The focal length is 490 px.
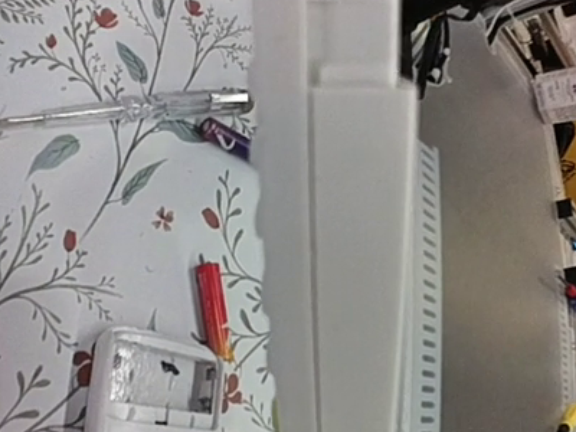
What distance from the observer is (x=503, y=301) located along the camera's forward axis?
1.443ft

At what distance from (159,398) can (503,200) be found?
1.426ft

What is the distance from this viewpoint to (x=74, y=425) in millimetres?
159

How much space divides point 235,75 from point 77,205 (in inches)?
4.68

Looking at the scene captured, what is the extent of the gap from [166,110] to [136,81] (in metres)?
0.020

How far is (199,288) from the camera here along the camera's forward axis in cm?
21.1

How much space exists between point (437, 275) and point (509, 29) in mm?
590

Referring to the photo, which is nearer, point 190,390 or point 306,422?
point 306,422

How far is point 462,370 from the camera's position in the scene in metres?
0.355

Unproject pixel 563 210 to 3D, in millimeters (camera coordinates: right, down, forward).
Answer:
(415, -12, 661)

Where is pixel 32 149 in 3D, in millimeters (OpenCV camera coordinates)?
(-100, -27, 174)

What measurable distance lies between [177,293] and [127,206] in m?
0.042

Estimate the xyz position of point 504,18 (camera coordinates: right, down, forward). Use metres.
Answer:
(0.299, -0.286, 0.611)

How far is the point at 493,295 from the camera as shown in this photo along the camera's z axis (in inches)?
16.78

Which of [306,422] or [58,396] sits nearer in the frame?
[306,422]

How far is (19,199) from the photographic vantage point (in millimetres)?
167

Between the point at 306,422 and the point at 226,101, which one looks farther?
the point at 226,101

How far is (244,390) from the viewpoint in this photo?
216 millimetres

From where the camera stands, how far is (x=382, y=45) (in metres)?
0.040

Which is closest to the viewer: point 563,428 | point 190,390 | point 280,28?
point 280,28

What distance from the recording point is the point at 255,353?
0.226 metres

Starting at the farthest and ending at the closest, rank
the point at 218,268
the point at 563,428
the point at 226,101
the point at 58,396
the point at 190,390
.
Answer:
the point at 563,428
the point at 226,101
the point at 218,268
the point at 190,390
the point at 58,396
